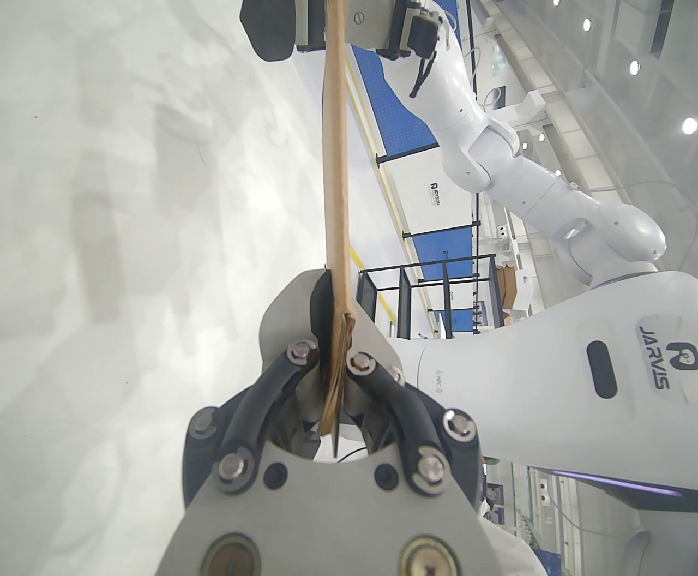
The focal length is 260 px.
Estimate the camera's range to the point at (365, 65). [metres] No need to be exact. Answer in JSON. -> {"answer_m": 2.5}
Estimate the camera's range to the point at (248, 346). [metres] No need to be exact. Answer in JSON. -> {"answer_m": 0.3}
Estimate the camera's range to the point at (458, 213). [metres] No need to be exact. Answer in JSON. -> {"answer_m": 3.5}
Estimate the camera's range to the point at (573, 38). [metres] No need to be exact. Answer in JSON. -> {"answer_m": 3.6}
